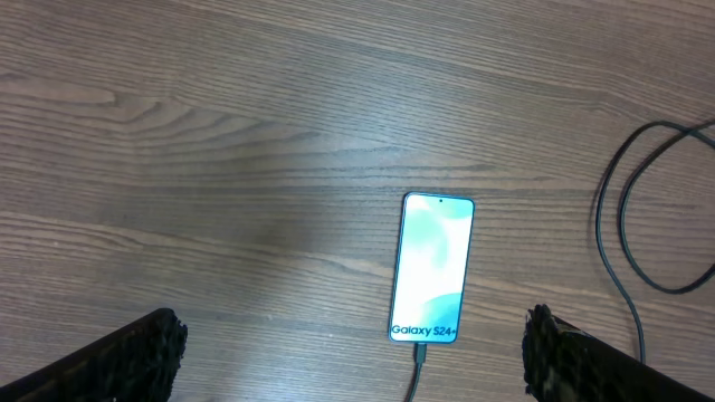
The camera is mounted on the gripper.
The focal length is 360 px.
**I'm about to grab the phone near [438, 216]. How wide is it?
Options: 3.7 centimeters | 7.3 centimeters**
7.3 centimeters

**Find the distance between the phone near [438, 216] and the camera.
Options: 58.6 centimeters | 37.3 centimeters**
37.3 centimeters

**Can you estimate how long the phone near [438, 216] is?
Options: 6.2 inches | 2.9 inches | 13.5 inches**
6.2 inches

